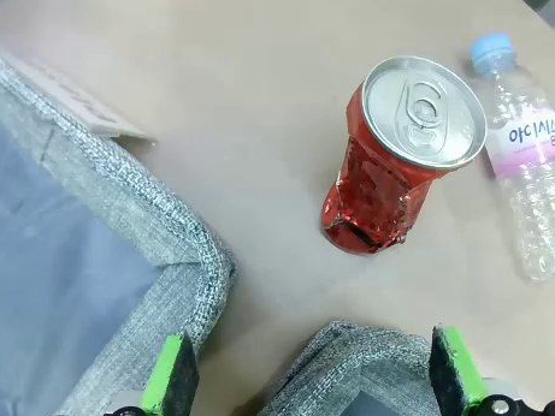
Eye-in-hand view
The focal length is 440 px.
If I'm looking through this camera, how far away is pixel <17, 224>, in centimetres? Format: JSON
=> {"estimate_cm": 24.4}
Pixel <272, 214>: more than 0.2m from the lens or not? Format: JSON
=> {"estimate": true}
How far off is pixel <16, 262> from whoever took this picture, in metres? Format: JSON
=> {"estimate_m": 0.239}
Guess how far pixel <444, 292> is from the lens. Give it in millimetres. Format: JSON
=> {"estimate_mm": 263}
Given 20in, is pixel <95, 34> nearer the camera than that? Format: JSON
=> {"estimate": true}
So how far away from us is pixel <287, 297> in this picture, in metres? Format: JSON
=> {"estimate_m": 0.255}
